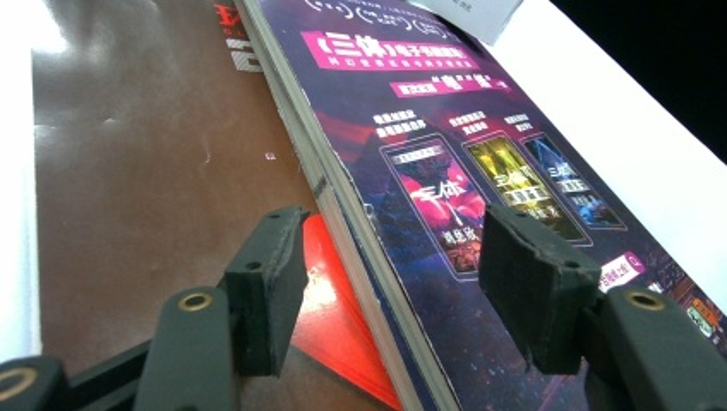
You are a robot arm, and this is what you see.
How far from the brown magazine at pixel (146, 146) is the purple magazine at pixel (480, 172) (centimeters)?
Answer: Approximately 12.4cm
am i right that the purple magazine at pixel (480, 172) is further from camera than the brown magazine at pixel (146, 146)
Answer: Yes
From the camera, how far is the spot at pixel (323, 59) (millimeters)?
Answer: Approximately 155mm
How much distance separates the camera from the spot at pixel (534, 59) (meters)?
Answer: Approximately 0.303m
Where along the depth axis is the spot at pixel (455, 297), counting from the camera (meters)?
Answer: Approximately 0.110m
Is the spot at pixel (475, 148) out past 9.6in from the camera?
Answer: No
